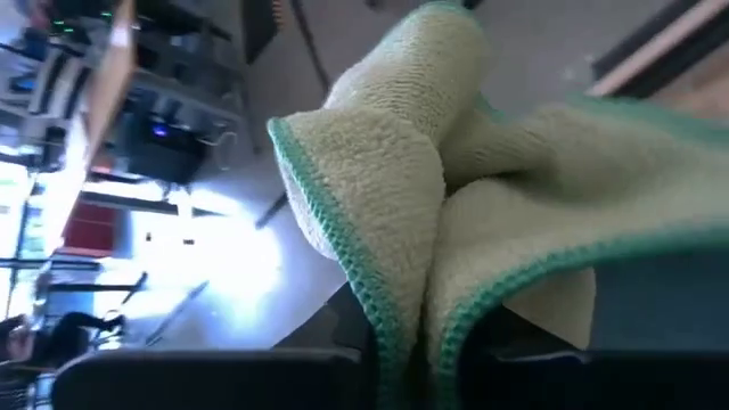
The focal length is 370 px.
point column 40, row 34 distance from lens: 2647 millimeters
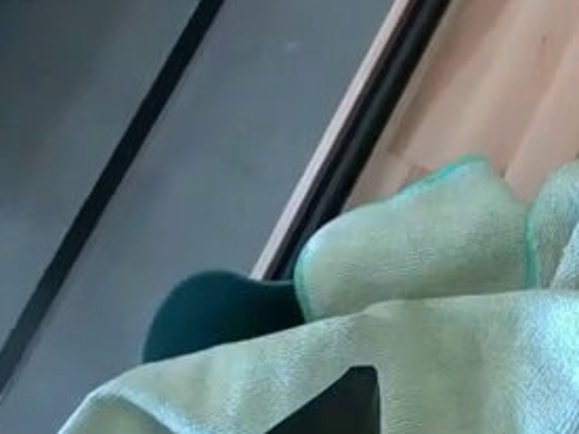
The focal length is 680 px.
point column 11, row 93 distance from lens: 2168 millimeters
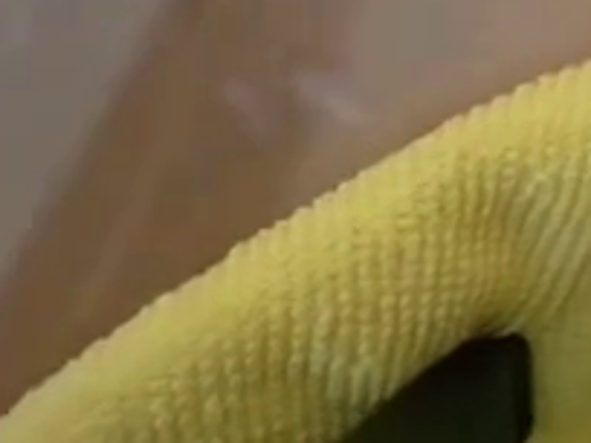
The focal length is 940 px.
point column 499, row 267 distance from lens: 90 millimeters
